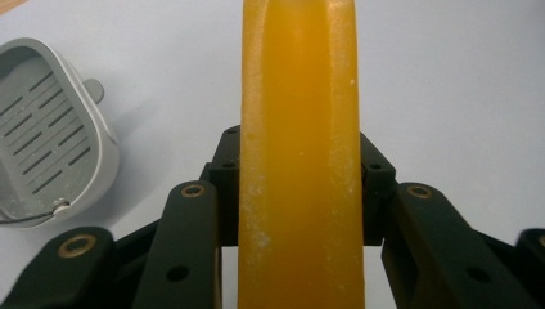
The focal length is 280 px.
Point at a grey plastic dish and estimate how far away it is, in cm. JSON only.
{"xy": [49, 148], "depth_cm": 18.7}
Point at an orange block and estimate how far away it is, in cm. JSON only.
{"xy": [298, 148], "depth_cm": 7.4}
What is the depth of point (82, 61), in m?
0.243
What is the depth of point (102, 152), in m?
0.168
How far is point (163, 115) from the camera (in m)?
0.233
